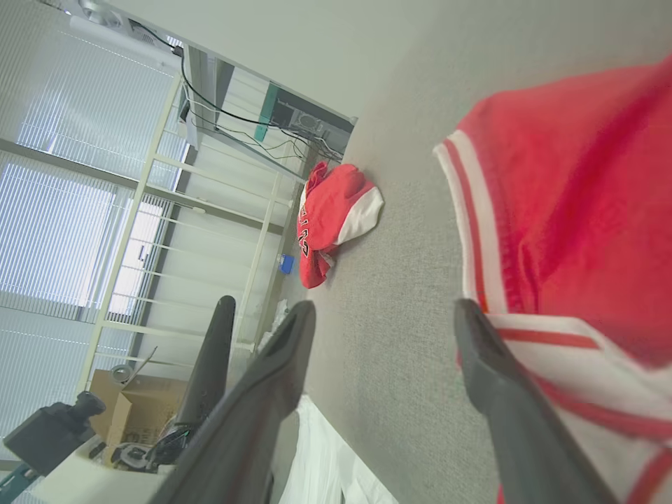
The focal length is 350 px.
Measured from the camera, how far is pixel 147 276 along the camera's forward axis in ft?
7.25

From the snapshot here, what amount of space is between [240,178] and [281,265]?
2.060ft

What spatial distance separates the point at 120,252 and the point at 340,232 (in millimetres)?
2198

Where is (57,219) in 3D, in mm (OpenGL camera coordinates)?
(-1516, 172, -2078)

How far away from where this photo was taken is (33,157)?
2.04m

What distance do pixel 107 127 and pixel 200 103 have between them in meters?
1.17

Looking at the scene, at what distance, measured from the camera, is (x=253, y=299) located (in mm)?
2451

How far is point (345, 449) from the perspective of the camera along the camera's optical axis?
0.28m

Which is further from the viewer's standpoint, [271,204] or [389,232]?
[271,204]

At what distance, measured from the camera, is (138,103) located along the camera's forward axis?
2170mm

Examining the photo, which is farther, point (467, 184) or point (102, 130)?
point (102, 130)

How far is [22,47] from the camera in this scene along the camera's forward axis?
2008 mm

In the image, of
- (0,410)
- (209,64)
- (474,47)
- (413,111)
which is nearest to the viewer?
(474,47)

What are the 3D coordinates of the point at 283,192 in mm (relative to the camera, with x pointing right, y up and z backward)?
(-348, 401, -2474)

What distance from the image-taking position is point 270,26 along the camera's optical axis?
0.84 meters

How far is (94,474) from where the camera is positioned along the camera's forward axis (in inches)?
6.56

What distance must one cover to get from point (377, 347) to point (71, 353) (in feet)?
8.05

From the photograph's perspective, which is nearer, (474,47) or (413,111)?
(474,47)

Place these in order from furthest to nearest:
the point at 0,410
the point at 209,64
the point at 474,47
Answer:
the point at 0,410 → the point at 209,64 → the point at 474,47

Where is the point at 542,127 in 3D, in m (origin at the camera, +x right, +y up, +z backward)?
(0.070, 0.043, -0.113)

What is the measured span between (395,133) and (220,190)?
2.17 meters

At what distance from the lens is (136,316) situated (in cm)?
219.8

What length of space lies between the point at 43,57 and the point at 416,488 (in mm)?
2704
